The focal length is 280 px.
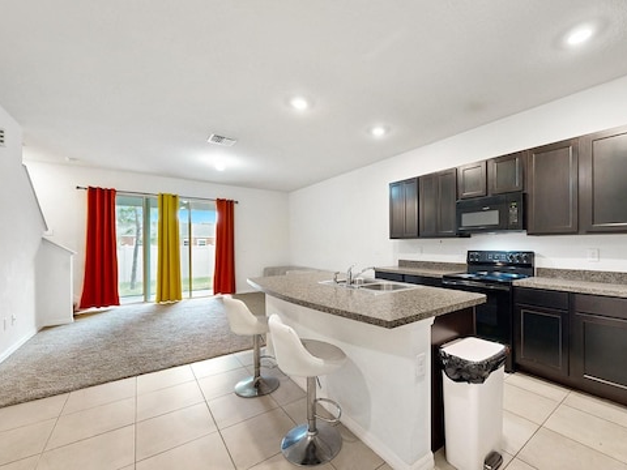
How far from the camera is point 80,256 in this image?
596cm

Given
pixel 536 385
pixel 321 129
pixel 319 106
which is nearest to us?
pixel 536 385

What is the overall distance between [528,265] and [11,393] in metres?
4.93

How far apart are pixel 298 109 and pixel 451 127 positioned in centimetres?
188

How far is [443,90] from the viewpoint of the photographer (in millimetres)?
2553

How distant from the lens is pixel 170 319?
16.6ft

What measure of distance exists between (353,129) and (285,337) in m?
2.85

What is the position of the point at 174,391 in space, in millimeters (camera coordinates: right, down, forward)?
(-1200, 1391, 2739)

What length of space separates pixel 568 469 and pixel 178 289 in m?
6.53

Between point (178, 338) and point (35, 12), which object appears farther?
point (178, 338)

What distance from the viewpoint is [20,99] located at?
334cm

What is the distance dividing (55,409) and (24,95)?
2.95 meters

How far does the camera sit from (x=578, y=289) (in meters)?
2.02

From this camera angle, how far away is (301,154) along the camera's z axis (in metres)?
4.69

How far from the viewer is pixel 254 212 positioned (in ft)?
24.6

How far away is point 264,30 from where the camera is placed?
6.58ft

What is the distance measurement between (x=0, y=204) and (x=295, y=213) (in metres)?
5.04

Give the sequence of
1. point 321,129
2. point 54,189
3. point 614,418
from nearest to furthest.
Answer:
point 614,418, point 321,129, point 54,189

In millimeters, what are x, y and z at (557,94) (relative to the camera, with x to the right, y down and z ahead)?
(2382, -1371, 2452)

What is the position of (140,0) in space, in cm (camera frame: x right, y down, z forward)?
(-100, -140, 186)

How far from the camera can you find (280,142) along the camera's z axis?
4.17 metres

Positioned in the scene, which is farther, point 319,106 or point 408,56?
point 319,106

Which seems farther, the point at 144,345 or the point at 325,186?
the point at 325,186
